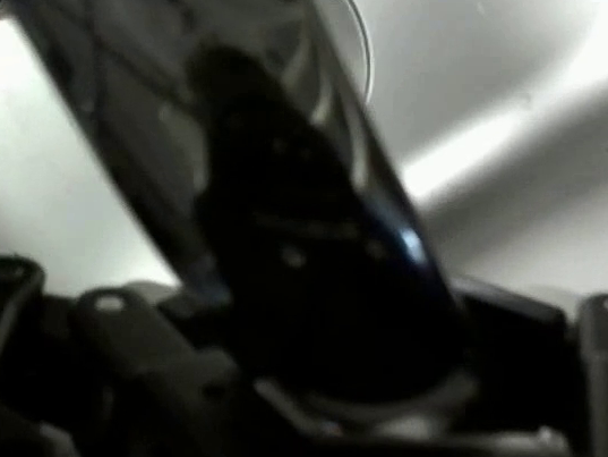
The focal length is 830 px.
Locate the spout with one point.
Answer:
[179, 27]

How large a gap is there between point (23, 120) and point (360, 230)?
0.903 ft

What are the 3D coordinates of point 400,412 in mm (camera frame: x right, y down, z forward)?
(12, 24, 116)

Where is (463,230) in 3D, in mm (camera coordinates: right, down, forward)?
(66, 0, 372)

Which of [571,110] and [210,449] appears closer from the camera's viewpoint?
[210,449]

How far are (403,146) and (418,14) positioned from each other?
58 millimetres

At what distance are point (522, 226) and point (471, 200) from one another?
24mm

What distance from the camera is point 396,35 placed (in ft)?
1.202

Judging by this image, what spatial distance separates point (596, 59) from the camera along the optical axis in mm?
364

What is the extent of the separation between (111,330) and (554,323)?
0.063 metres

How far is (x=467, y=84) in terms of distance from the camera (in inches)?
14.72

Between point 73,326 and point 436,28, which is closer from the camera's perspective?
point 73,326

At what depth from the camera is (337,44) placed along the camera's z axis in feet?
1.191

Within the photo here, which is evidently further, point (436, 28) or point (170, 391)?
point (436, 28)

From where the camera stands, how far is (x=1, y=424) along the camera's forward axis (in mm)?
92

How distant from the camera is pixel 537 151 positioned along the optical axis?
1.211 ft

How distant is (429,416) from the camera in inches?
4.64

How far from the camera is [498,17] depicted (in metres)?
0.366
